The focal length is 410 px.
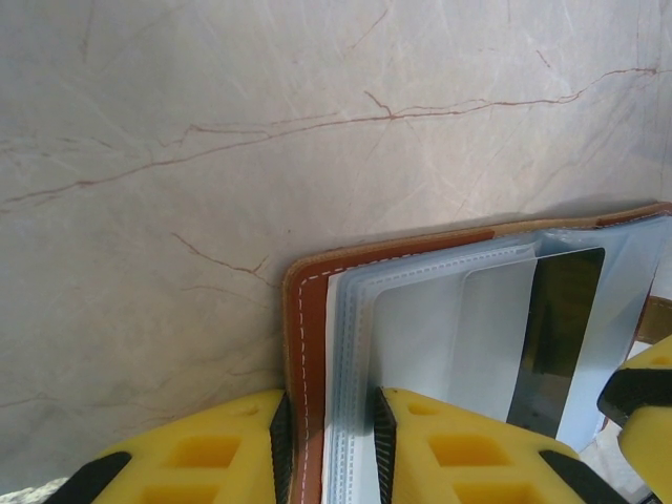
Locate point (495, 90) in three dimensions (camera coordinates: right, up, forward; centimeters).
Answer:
(3.7, 3.6, 9.1)

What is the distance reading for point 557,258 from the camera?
0.114 m

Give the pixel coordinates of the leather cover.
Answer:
(309, 316)

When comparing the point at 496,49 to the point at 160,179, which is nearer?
the point at 160,179

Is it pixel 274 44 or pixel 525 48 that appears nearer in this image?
pixel 274 44

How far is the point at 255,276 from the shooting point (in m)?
0.077

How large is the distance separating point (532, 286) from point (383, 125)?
0.065 metres

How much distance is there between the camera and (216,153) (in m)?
0.065

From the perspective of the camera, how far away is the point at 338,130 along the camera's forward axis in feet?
0.245

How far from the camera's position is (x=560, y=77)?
100 millimetres

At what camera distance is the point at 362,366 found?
0.288 ft

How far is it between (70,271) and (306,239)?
0.129 feet

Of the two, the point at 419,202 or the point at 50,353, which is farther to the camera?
the point at 419,202

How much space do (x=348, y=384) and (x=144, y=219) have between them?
5.3 centimetres

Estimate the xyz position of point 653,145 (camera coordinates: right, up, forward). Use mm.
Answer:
(107, 36, 135)

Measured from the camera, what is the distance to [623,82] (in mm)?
114

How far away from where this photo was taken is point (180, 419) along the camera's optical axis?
8.0 cm
